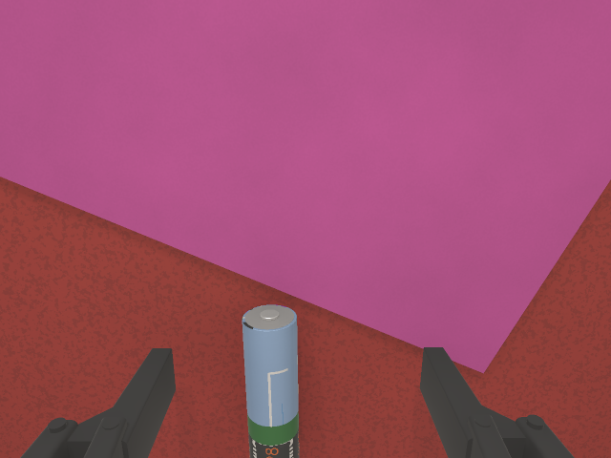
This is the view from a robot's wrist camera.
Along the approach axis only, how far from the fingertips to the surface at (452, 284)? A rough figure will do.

about 14 mm

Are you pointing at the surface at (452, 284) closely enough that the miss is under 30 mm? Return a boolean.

false

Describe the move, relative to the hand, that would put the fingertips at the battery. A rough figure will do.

left: 10 mm, then down: 2 mm, then back: 4 mm

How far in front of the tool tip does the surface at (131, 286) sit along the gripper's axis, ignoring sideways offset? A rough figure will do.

about 17 mm

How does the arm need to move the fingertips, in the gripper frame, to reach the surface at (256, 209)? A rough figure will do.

left: 15 mm, then up: 59 mm, then forward: 14 mm

